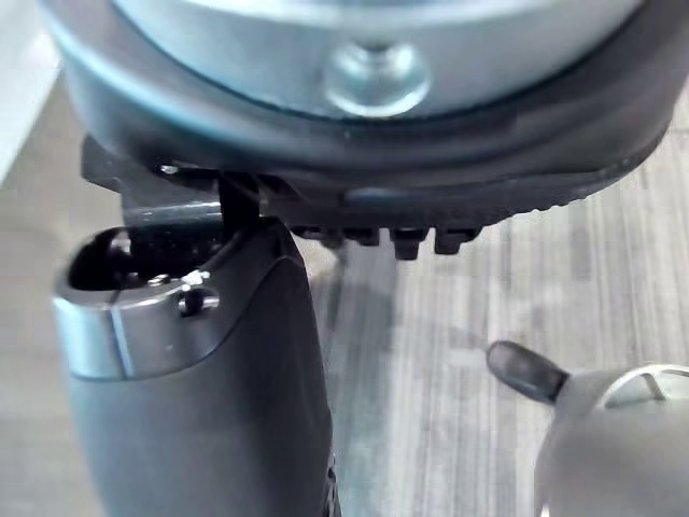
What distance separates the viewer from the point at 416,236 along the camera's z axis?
9.7 centimetres

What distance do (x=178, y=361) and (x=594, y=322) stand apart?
2.403 ft

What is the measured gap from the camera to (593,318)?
1.966 ft

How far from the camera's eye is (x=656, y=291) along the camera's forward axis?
0.589 m

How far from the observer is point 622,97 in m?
0.055

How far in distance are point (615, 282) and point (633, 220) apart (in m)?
0.137

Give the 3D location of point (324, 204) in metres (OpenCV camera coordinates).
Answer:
(-0.006, -0.012, 0.068)

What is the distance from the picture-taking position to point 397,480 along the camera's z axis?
59.0cm

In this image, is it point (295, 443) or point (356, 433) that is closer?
point (295, 443)

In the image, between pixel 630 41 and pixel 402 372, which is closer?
pixel 630 41

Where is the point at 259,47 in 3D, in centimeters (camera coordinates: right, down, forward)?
(-1.2, -2.8, 4.2)

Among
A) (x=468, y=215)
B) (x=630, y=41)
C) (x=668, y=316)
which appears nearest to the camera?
(x=630, y=41)

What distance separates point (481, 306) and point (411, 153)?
0.653 m

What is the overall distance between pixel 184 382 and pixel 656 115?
9.3 centimetres

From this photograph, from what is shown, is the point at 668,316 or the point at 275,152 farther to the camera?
the point at 668,316

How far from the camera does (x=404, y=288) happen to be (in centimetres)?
69.1

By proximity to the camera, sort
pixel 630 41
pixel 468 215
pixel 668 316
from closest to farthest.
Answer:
pixel 630 41 < pixel 468 215 < pixel 668 316

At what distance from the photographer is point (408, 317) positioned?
2.200 feet

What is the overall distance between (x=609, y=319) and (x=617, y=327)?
0.72 inches

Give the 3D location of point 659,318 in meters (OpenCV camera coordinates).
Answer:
(0.550, 0.099, 0.574)

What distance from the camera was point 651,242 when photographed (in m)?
0.615

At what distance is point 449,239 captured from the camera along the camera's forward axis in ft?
0.317

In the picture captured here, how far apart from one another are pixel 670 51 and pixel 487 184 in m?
0.034
